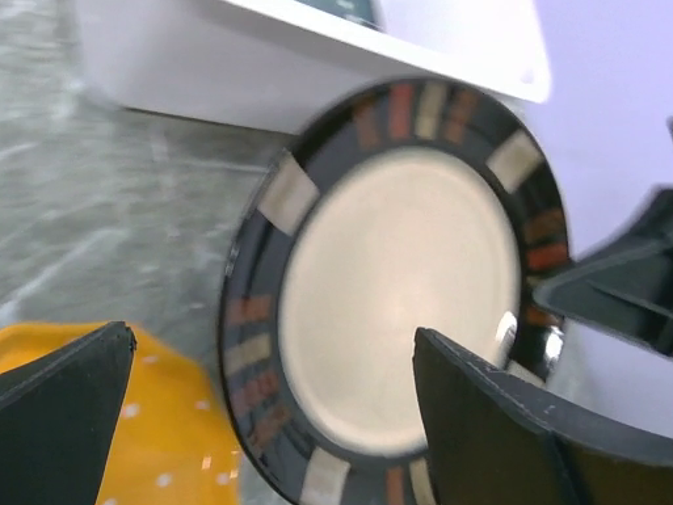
> Based on this wrist cam shot, is the orange plate at pixel [165, 459] left of where the TCP is now?
A: Yes
B: No
A
> Operator question: is the white plastic bin at pixel [268, 63] to the gripper's left in this view?
A: Yes
B: No
A
> How far does the hand need to go straight ahead to be even with the white plastic bin at pixel [268, 63]?
A: 0.885 meters
B: 0.420 meters
C: 1.864 meters
D: 0.199 meters
D
> Is the pointing axis of your fingers within 0.04 meters of the dark-rimmed beige plate at pixel [399, 286]?
A: Yes
B: No
B
> Please estimate how far the dark-rimmed beige plate at pixel [399, 286] lies ahead of the gripper tips along its pointing axis.
A: 0.167 meters
B: 0.024 meters
C: 0.087 meters
D: 0.045 meters
C
